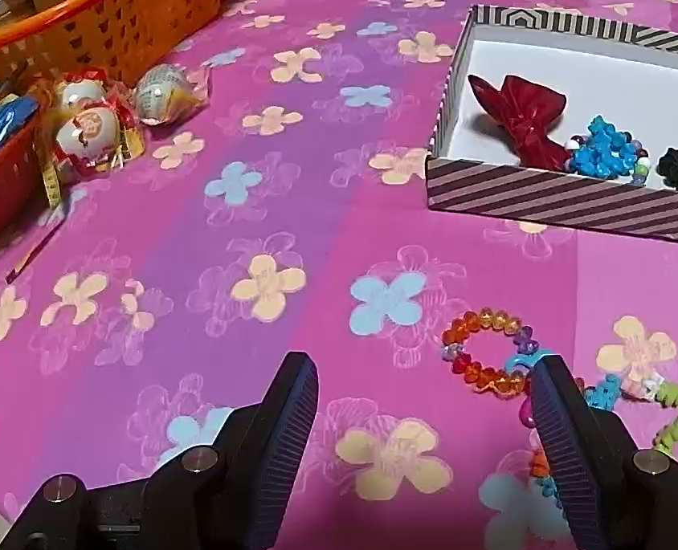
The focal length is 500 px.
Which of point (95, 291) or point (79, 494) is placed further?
point (95, 291)

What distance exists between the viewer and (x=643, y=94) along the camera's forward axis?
1.040ft

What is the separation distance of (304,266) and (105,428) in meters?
0.13

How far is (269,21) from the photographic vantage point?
1.599ft

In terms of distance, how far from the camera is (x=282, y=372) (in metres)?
0.11

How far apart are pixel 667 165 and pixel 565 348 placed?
0.15 metres

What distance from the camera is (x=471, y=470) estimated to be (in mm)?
179

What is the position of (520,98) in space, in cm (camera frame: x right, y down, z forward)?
(11.7, -11.6, 29.4)

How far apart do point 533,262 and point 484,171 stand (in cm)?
5.3

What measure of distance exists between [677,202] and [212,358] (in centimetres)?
24.4

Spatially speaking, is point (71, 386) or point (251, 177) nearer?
point (71, 386)

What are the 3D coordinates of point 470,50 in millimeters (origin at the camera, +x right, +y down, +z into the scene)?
(103, -184, 364)

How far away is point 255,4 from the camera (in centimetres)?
52.6

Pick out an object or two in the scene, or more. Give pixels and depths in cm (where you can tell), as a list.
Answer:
- red bow [521, 114]: 28.2 cm
- blue bead bracelet [606, 150]
- orange basket [108, 6]: 35.3 cm
- striped box [638, 210]: 22.0 cm
- orange bead bracelet [481, 343]

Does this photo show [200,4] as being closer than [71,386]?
No

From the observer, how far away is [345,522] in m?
0.17

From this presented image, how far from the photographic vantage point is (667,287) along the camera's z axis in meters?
0.21

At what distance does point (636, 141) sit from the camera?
0.885ft
